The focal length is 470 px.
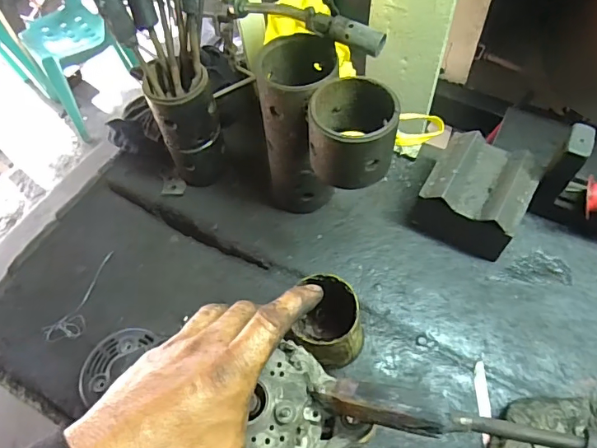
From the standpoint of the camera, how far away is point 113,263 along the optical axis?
63.9 cm

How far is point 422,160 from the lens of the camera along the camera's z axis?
0.69 m

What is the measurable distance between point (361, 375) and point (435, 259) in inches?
7.20

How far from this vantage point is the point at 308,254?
63.3cm

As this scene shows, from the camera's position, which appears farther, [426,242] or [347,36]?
[426,242]

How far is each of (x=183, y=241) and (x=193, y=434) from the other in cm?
42.2

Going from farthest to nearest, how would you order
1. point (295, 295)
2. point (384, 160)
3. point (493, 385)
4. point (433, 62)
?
point (433, 62) > point (493, 385) > point (384, 160) > point (295, 295)

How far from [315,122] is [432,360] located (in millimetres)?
313

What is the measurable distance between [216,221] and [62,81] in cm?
171.3

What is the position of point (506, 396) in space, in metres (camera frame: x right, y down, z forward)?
(0.234, 0.194, 0.522)

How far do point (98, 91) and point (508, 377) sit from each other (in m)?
2.41

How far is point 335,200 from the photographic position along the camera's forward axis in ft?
2.18

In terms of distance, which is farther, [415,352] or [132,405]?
[415,352]

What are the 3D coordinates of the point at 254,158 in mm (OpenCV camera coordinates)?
(-62, -93, 660)

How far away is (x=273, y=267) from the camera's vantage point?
635 mm

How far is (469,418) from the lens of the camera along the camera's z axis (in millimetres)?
283

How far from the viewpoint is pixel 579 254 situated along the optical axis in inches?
23.83

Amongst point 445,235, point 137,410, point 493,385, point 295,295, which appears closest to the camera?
point 137,410

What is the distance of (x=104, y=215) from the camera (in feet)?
2.15

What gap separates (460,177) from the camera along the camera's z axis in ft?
1.87

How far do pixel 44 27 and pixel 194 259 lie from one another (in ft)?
6.44

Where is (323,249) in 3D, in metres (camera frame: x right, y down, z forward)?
(0.034, 0.034, 0.631)

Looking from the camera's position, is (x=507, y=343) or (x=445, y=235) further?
(x=445, y=235)
